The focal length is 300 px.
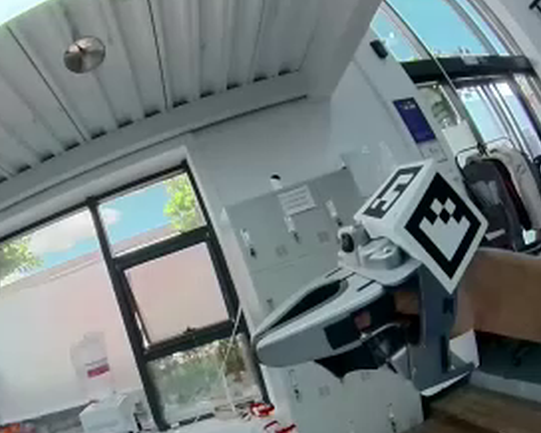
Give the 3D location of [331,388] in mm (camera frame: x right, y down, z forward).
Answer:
(504, 1163, 2025)

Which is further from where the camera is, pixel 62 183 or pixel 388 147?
pixel 388 147

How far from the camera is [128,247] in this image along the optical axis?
108.71 inches

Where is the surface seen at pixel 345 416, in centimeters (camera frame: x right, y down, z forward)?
(64.3, 136.7, 199.8)

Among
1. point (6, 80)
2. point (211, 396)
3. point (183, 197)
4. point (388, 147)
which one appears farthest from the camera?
point (388, 147)

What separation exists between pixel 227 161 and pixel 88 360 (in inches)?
85.54

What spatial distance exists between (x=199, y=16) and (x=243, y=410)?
3154 mm

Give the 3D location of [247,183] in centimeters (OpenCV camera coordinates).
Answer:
(-20.4, -30.5, 291.7)

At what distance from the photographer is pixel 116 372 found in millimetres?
2357

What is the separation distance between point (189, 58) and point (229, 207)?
124.5 cm

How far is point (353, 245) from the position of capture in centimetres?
28.1

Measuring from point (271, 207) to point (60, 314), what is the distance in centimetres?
226.7

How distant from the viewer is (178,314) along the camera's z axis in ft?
8.927

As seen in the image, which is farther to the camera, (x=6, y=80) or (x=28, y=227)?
(x=28, y=227)

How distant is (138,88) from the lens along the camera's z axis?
90.55 inches

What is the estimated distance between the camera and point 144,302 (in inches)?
104.54

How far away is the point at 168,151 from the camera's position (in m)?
2.791

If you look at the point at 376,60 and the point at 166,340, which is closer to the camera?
the point at 166,340

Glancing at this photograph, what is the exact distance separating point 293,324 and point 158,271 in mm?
2804

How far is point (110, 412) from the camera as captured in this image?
65.22 inches

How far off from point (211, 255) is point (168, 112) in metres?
1.449

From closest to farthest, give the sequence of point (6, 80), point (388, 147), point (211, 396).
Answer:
point (6, 80)
point (211, 396)
point (388, 147)

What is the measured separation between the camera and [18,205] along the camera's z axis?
222.3 centimetres
